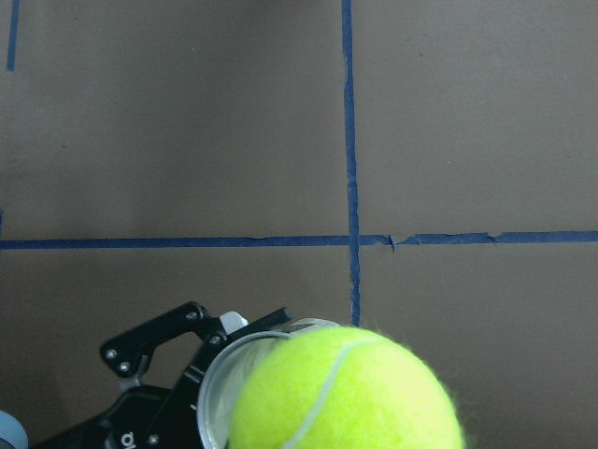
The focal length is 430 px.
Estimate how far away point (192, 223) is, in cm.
45.1
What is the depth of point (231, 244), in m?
0.44
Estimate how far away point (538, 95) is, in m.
0.41
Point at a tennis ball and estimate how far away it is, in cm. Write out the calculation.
Pixel: (334, 387)
Edge pixels: (243, 388), (442, 388)
Span in the image = 442 - 243 = 199 px
Real span: about 8.0 cm
Distance from the camera = focal length * real span / span in the image = 430 * 8.0 / 199 = 17.3 cm
